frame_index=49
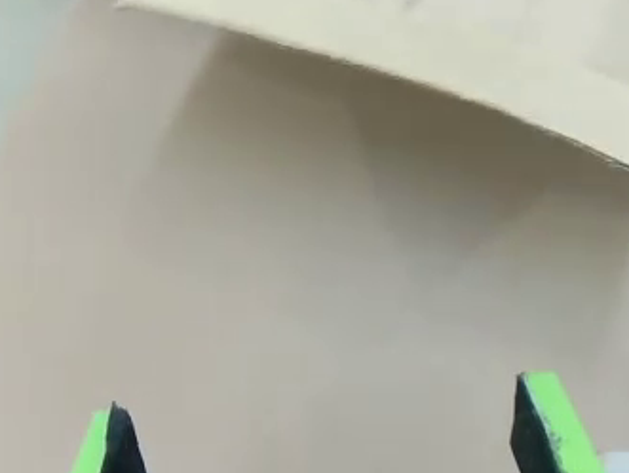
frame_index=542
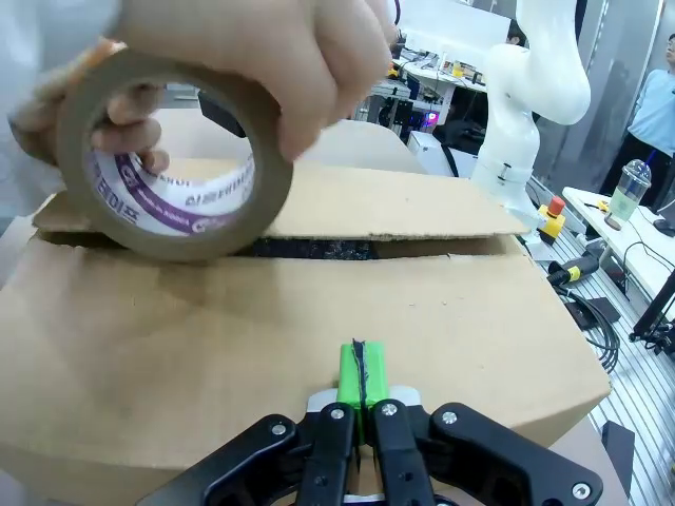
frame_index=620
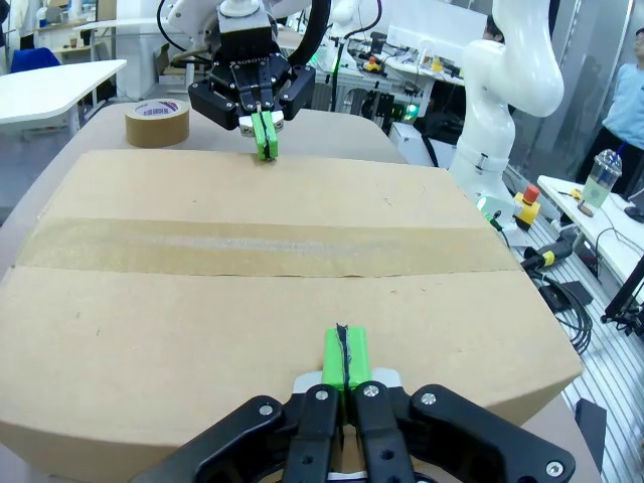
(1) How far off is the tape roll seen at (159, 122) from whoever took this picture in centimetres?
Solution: around 47.7 cm
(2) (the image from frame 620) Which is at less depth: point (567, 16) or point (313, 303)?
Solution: point (313, 303)
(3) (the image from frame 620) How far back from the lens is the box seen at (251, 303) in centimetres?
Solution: around 16.7 cm
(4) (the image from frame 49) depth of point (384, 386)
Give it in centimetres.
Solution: around 48.7 cm
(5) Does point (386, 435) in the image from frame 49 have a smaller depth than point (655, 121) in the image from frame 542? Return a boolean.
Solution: true
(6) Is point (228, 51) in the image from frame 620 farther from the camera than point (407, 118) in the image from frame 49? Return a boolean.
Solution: false
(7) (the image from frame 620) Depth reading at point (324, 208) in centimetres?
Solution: around 23.5 cm
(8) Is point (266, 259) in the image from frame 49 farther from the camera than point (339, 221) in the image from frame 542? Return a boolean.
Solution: true
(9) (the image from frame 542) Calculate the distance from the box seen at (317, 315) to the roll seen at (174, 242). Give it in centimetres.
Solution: around 7.5 cm
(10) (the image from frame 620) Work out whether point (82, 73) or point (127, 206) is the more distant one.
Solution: point (82, 73)
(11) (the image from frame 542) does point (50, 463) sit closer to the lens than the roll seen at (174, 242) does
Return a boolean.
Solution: true
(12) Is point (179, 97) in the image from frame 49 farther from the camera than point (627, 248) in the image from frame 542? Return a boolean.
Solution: false
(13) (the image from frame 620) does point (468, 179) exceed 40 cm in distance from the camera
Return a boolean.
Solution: true
